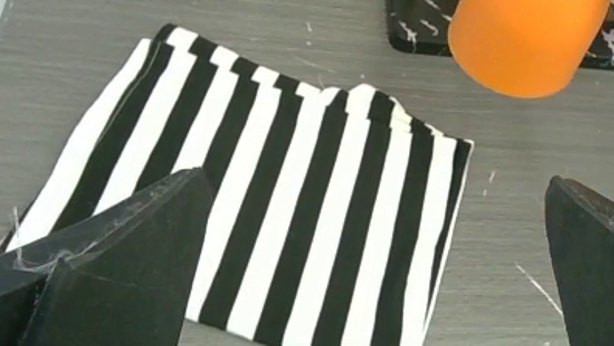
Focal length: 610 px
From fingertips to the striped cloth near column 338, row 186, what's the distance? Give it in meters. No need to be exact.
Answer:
0.32
